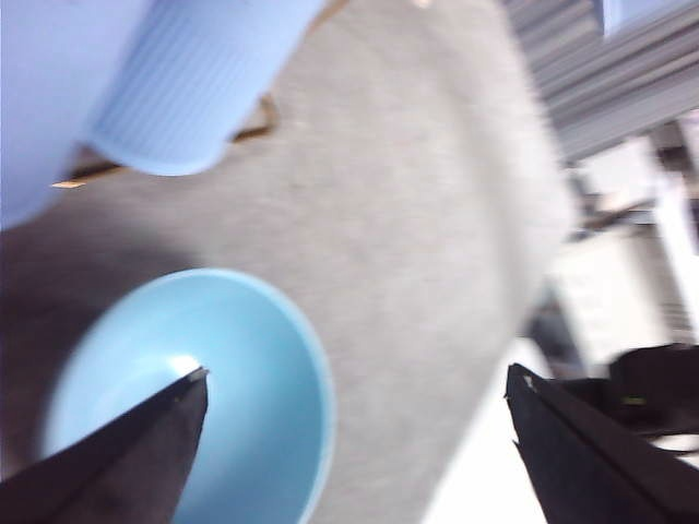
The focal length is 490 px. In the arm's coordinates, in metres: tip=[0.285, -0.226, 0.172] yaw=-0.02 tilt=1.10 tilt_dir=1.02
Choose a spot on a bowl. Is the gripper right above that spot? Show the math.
Bowl: pixel (220, 382)
Spot straight below the gripper: (113, 454)
Gap right in the image ≈ 0.035 m
Gap up in the image ≈ 0.035 m
Image right, in the arm's axes = (cos(yaw), sin(yaw)) = (cos(-0.02), sin(-0.02)) = (1.000, -0.020)
Image up, in the arm's axes = (-sin(yaw), cos(yaw)) = (0.020, 1.000)
Move = gap right · image right + gap up · image up = 0.035 · (1.000, -0.020) + 0.035 · (0.020, 1.000) = (0.036, 0.034) m
Goal = tip + move = (0.285, -0.226) + (0.036, 0.034) = (0.321, -0.192) m
Length of the move = √(0.036² + 0.034²) = 0.050 m
Lined up (within 0.02 m)? 0.050 ≥ 0.02, so no
